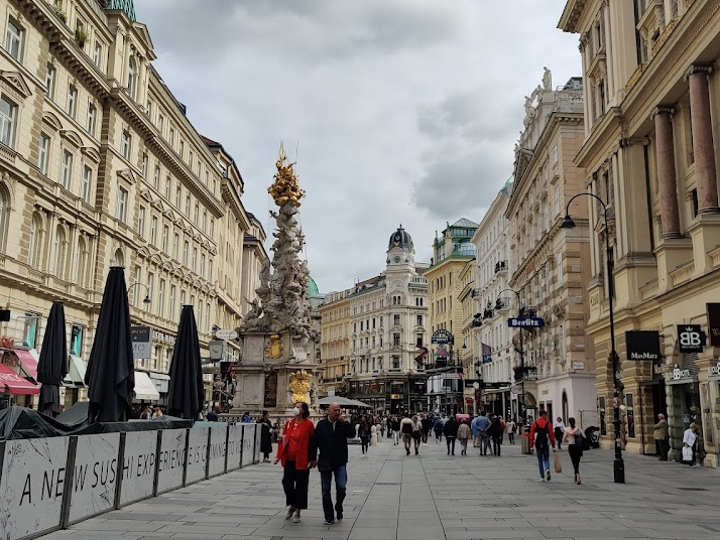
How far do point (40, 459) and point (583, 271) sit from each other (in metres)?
38.7

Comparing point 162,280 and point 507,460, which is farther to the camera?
point 162,280

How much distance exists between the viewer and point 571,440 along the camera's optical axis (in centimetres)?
2042

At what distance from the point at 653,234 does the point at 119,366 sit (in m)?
26.2

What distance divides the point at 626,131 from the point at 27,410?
2976cm

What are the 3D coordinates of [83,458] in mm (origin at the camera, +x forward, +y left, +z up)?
(11436, 4051, -2765)

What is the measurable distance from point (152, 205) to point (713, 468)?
38657 mm

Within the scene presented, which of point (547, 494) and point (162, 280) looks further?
point (162, 280)

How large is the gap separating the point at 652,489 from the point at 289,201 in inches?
1053

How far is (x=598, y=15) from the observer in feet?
128

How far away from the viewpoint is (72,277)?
3989cm

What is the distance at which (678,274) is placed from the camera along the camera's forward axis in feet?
92.7

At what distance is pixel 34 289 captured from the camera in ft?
115

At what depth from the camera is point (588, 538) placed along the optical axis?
10895mm

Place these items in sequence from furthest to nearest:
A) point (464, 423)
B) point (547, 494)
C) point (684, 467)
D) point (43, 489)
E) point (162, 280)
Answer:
point (162, 280) → point (464, 423) → point (684, 467) → point (547, 494) → point (43, 489)

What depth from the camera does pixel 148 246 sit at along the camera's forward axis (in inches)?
2018

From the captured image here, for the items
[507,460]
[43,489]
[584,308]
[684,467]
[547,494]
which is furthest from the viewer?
[584,308]

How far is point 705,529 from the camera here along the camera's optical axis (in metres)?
11.9

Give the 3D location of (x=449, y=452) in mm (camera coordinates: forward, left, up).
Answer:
(34525, -3927, -8055)

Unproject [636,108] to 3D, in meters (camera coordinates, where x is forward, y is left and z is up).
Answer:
(33.00, -11.75, 6.87)

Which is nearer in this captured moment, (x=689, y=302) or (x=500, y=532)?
(x=500, y=532)

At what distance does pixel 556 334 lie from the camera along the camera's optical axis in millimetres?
47710

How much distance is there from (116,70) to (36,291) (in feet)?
53.0
